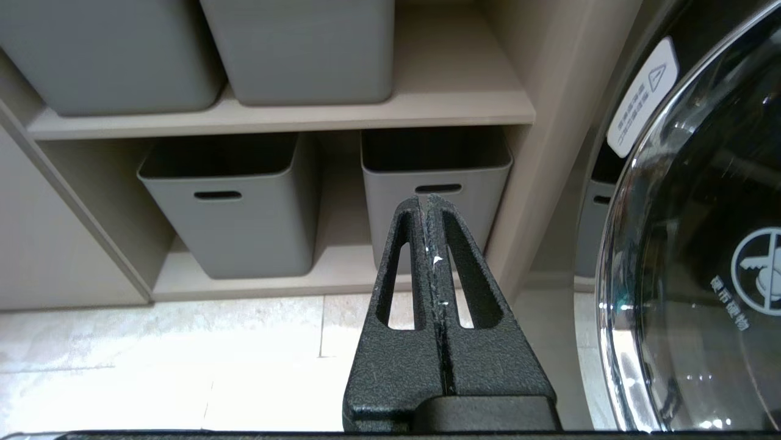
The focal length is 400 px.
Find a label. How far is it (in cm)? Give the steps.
Pixel: (655, 80)
Edge pixels: (610, 146), (674, 52)
Apparent size = √((674 - 610)² + (146 - 52)²) = 114 px
Actual size ≈ 9.4 cm
Distance from the camera = focal length · actual size / apparent size = 400 · 9.4 / 114 = 33.0 cm
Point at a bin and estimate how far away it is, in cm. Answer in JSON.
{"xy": [399, 159], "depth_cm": 91.5}
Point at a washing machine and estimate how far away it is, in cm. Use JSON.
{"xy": [679, 251], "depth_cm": 32.1}
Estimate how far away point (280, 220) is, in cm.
71.9
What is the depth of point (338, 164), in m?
1.112
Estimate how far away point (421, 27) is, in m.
0.773
